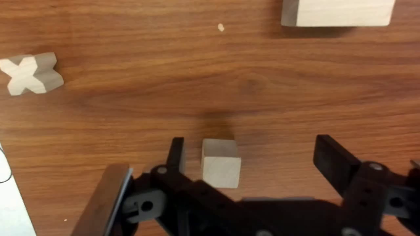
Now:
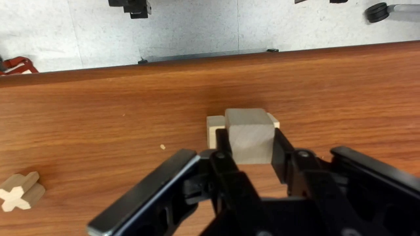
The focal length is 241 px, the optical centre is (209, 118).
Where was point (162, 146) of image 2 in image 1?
[220, 26]
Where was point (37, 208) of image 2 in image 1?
[52, 107]
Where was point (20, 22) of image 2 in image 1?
out of view
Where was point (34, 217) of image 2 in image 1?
[48, 119]
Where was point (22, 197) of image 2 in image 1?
[35, 75]
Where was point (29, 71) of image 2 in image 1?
hidden
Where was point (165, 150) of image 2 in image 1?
[223, 32]
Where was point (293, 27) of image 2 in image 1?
out of view
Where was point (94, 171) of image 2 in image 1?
[129, 58]
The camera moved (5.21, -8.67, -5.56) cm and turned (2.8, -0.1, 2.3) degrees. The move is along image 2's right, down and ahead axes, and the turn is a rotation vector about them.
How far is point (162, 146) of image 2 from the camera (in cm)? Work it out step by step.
In image 1: (220, 26)
Lens distortion: small
Without the rotation = (220, 26) rotated by (-2.8, 0.1, -2.3) degrees = (217, 39)
Disparity in y = 39 - 146 = -107 px
Pixels from centre = 39 - 118 = -79 px
Depth = (focal length · move down - pixels from centre · move ahead) / disparity = (241 · (-8.67) - (-79) · (-5.56)) / (-107) = (-2089.47 - 439.24) / (-107) = -2528.71 / (-107) = 23.6 cm
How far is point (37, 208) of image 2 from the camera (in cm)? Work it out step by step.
In image 1: (52, 107)
Lens distortion: small
Without the rotation = (52, 107) rotated by (-2.8, 0.1, -2.3) degrees = (53, 125)
Disparity in y = 125 - 208 = -83 px
Pixels from centre = 125 - 118 = 7 px
Depth = (focal length · move down - pixels from centre · move ahead) / disparity = (241 · (-8.67) - 7 · (-5.56)) / (-83) = (-2089.47 - (-38.92)) / (-83) = -2050.55 / (-83) = 24.7 cm
